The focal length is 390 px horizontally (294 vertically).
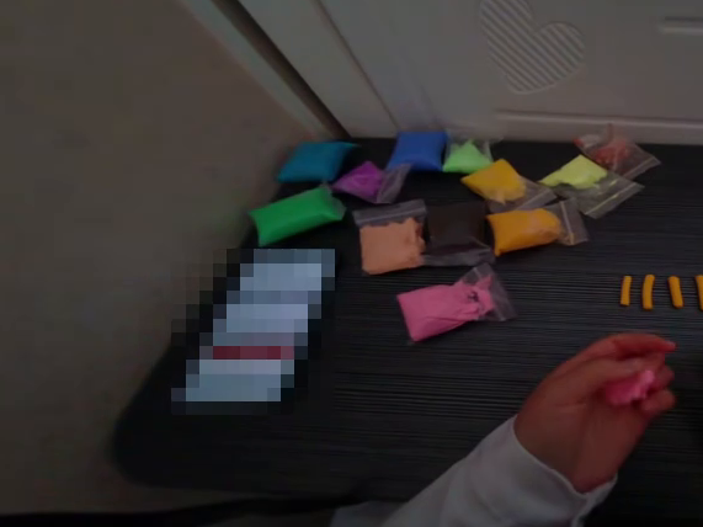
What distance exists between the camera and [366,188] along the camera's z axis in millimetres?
372

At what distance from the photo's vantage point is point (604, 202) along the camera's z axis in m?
0.27

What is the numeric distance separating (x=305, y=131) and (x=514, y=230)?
0.26 m

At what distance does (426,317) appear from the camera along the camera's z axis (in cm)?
28.0

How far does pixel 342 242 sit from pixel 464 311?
141 mm

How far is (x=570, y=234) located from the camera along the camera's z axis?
0.887 ft

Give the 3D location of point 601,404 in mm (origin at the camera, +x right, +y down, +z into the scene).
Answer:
(116, 101, 177)

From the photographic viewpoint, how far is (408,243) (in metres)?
0.33

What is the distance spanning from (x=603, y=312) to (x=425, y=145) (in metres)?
0.26

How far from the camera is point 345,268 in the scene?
36.4cm

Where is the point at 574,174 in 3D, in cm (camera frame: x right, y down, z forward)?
(17.5, -10.5, 30.3)

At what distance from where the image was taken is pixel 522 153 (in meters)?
0.38

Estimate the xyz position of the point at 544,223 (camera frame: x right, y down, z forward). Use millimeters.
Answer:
(131, -39, 275)

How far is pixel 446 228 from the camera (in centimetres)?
31.7

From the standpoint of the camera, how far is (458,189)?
1.127 feet

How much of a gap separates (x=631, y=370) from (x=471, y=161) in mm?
277
